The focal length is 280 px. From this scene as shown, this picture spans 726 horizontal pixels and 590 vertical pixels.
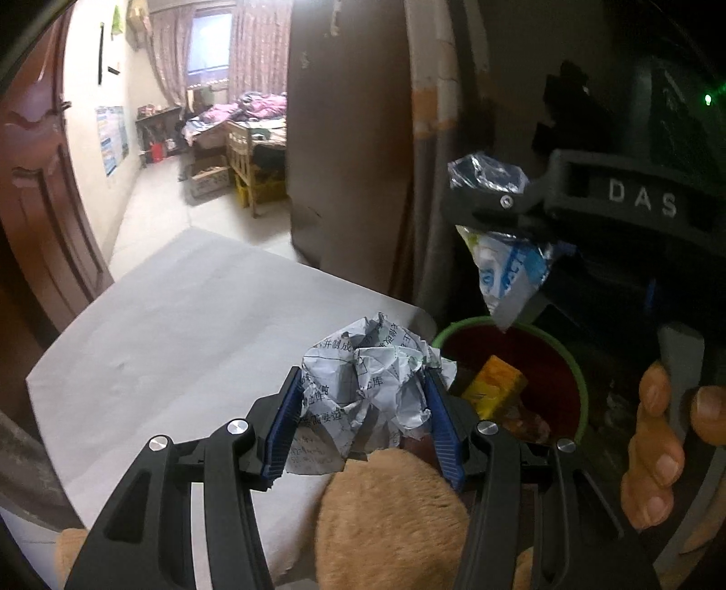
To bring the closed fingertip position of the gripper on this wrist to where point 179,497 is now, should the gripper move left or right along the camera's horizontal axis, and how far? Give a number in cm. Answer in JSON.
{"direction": "left", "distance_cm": 5.0}

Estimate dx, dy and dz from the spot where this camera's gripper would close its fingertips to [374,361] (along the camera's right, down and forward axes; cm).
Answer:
(0.5, -1.4, -2.7)

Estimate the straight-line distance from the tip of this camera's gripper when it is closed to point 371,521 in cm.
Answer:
14.2

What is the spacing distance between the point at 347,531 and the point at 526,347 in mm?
352

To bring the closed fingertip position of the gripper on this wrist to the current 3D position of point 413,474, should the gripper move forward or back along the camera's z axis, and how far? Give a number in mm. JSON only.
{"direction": "forward", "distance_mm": 91}

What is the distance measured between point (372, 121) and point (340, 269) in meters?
0.351

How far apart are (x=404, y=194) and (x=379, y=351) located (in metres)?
0.331

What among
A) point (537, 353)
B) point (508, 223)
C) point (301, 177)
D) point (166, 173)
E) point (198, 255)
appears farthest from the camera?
point (166, 173)

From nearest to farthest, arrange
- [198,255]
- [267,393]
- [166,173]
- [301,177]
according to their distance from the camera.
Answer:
1. [267,393]
2. [198,255]
3. [301,177]
4. [166,173]

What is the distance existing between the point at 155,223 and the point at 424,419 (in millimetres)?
1983

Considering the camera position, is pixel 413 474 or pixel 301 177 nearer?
pixel 413 474

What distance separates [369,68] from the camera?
31.4 centimetres

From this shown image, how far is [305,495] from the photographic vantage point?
0.220m

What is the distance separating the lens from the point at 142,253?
46.09 inches

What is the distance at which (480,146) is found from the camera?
0.961 ft

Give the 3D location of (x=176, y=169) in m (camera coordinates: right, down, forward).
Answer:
(-1.979, -1.467, 2.209)

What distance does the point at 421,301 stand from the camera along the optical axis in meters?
0.464

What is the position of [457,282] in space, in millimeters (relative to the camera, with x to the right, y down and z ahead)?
(155, -39, 435)

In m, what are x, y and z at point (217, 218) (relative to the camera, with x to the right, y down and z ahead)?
(-0.868, -0.531, 1.449)

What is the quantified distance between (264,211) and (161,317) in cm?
130.9

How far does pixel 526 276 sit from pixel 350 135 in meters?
0.448

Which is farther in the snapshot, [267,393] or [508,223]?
[267,393]

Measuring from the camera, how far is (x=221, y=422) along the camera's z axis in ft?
0.861

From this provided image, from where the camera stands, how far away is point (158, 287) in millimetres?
401

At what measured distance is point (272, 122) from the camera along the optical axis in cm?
174.7

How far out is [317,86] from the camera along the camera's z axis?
0.635m

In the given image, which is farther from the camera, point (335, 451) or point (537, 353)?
point (537, 353)
